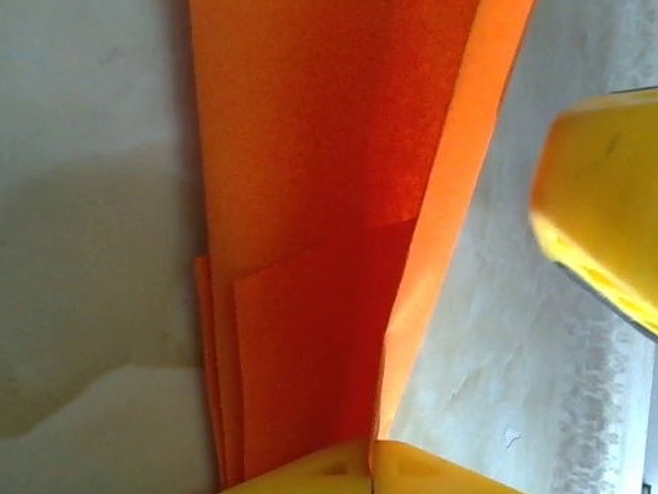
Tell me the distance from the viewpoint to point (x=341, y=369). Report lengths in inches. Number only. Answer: 3.5
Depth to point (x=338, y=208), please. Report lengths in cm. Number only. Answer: 8.5
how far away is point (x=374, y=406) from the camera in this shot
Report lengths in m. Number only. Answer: 0.092
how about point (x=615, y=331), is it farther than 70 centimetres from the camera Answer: No.
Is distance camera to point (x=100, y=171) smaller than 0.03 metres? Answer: No.
